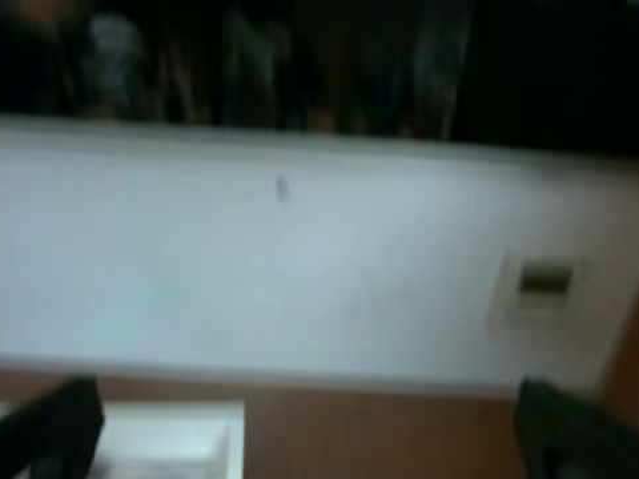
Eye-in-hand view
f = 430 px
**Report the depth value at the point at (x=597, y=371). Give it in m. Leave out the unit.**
0.756

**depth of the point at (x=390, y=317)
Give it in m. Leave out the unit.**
0.703

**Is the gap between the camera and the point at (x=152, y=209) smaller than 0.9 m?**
yep

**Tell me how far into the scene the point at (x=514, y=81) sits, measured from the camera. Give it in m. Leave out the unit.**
0.576

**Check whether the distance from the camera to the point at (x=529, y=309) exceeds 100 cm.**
nope

